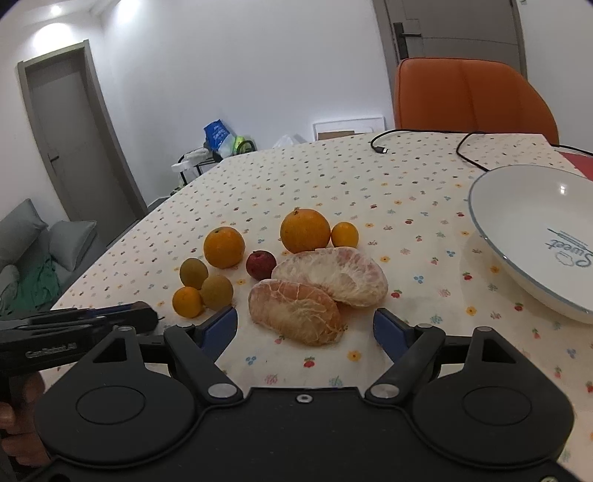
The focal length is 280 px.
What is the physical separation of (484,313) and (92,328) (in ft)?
0.82

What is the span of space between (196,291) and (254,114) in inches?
74.70

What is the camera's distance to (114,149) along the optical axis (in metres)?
2.08

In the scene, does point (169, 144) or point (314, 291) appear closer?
point (314, 291)

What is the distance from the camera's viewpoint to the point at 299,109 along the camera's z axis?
168.9cm

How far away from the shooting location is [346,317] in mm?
175

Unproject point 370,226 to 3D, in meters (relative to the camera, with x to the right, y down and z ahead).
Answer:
(0.061, -0.018, 0.254)

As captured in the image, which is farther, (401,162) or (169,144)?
(169,144)

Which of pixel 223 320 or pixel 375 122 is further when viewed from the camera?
pixel 375 122

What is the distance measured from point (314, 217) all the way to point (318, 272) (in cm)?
5.1

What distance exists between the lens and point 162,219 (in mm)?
399

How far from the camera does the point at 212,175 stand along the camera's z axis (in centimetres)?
52.3

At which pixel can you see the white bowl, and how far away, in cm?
(519, 237), 18.3 cm

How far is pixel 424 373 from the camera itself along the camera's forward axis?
6.5 centimetres

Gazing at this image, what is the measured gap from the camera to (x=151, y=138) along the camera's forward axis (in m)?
2.20

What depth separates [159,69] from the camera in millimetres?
1744

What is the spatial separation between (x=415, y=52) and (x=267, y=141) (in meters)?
1.20

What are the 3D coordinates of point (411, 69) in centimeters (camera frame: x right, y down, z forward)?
(24.3, -40.3, 50.3)
